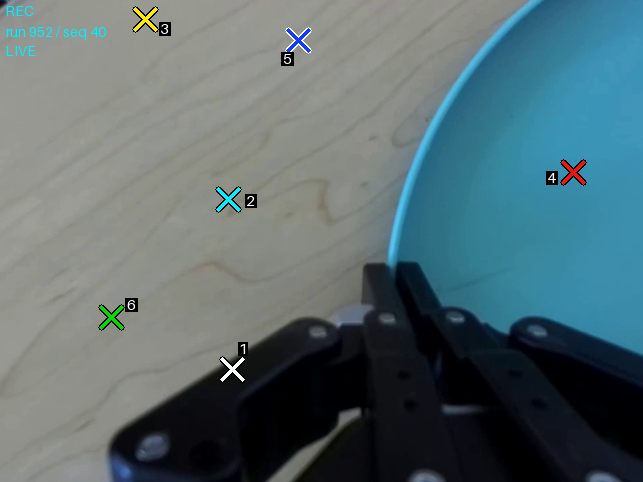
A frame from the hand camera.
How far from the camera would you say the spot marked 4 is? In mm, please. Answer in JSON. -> {"result_mm": 187}
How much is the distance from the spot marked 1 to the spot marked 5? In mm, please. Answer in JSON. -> {"result_mm": 115}
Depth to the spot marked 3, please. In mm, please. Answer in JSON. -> {"result_mm": 160}
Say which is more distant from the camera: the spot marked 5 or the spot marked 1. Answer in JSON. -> {"result": "spot marked 5"}
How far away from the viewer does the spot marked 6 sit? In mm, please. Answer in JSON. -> {"result_mm": 167}
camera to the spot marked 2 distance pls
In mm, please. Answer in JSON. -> {"result_mm": 170}
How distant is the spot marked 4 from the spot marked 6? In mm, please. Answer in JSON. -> {"result_mm": 174}
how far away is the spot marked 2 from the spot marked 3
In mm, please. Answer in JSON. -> {"result_mm": 64}
